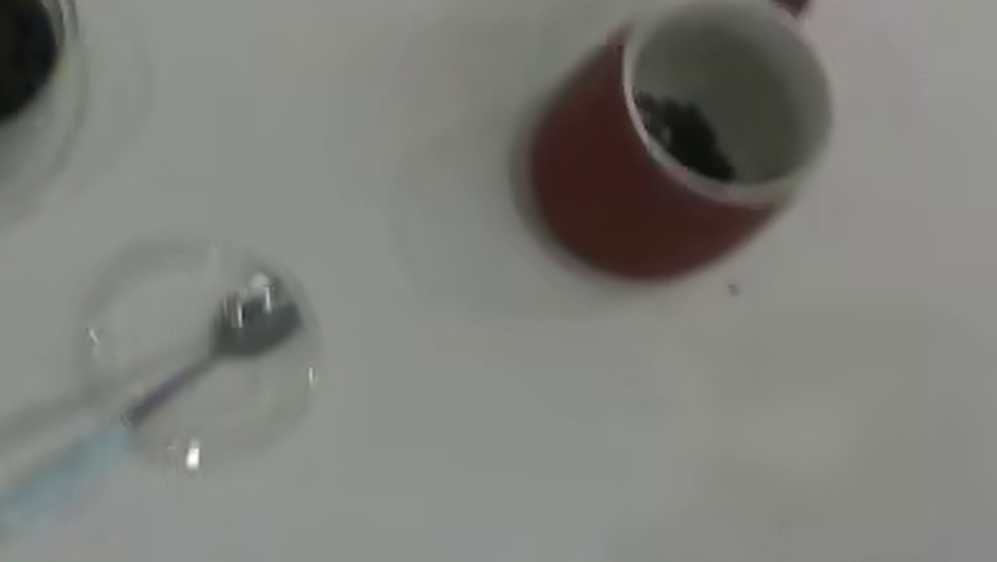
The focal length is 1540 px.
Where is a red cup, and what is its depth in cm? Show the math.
Pixel: (623, 205)
Edge pixels: (528, 189), (829, 89)
Size in the image = sqrt((829 - 528)^2 + (189 - 89)^2) = 317 px
Real size ≈ 11.0 cm
Depth = focal length * real size / size in the image = 1540 * 11.0 / 317 = 53.4 cm
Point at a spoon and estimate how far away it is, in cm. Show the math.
Pixel: (260, 318)
Edge pixels: (21, 526), (287, 290)
Size in the image = sqrt((287 - 21)^2 + (526 - 290)^2) = 356 px
Real size ≈ 13.2 cm
Depth = focal length * real size / size in the image = 1540 * 13.2 / 356 = 57.1 cm
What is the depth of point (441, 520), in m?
0.572
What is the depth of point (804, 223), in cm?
63.1
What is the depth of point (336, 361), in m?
0.575
